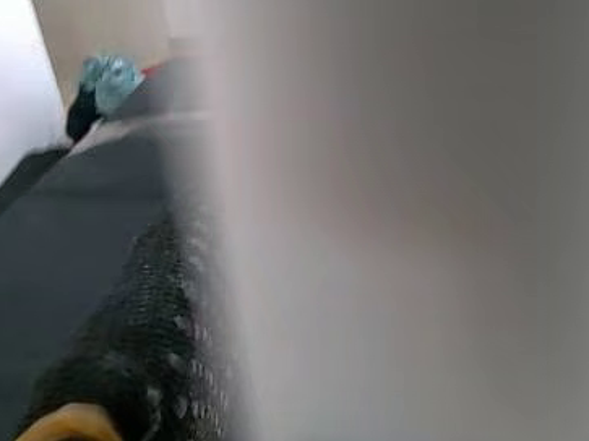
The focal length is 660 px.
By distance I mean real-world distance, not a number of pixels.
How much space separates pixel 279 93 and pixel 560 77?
0.022 m

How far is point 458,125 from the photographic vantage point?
0.050 m

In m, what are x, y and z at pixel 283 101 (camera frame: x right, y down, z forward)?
(-0.001, -0.010, 0.052)

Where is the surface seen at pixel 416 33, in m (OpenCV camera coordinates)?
(0.009, -0.014, 0.047)

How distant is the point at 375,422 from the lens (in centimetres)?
6.0

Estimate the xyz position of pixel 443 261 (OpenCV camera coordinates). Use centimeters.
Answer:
(1.3, 0.4, 5.6)

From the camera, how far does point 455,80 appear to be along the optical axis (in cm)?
4.8

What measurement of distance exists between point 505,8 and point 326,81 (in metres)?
0.014

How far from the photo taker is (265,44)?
5.0 cm

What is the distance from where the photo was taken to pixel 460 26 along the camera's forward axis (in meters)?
0.046

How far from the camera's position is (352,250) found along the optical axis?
2.27 inches

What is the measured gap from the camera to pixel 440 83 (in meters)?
0.049

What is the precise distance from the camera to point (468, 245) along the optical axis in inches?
2.17

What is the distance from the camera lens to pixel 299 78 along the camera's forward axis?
5.1cm
